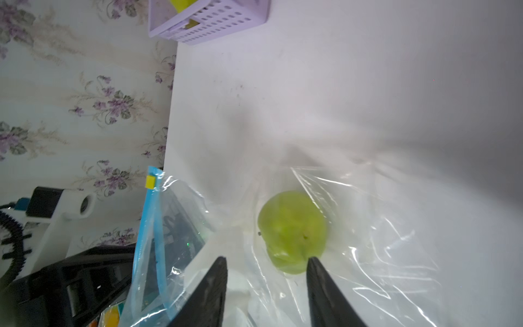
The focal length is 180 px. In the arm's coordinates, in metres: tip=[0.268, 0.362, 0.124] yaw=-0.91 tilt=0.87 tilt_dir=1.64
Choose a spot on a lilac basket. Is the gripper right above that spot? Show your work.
Lilac basket: pixel (224, 17)
Where the gripper would land: (347, 217)
Offset right in the image: about -0.146 m
Offset up in the image: about 0.228 m
Image right, in the arm's axes = (cos(yaw), sin(yaw)) = (cos(-0.91), sin(-0.91)) = (0.614, -0.790)
Image up, in the arm's axes = (-sin(yaw), cos(yaw)) = (0.790, 0.614)
Move = offset right * image right + offset up * image up = -0.146 * (0.614, -0.790) + 0.228 * (0.790, 0.614) = (0.090, 0.255) m
New position = tip + move = (0.268, 0.362) + (0.090, 0.255) = (0.358, 0.617) m
Length of the move = sqrt(0.090^2 + 0.255^2) = 0.270 m
Lined up (within 0.02 m)? 0.270 >= 0.02, so no
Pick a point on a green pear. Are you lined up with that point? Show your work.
Green pear: pixel (297, 248)
Where the gripper would land: (347, 217)
Offset right in the image: about -0.023 m
Offset up in the image: about -0.019 m
Image right, in the arm's axes = (cos(yaw), sin(yaw)) = (cos(-0.91), sin(-0.91)) = (0.614, -0.790)
Image up, in the arm's axes = (-sin(yaw), cos(yaw)) = (0.790, 0.614)
Move = offset right * image right + offset up * image up = -0.023 * (0.614, -0.790) + (-0.019) * (0.790, 0.614) = (-0.029, 0.007) m
New position = tip + move = (0.268, 0.362) + (-0.029, 0.007) = (0.239, 0.369) m
Length of the move = sqrt((-0.029)^2 + 0.007^2) = 0.030 m
Lined up (within 0.02 m)? 0.030 >= 0.02, so no
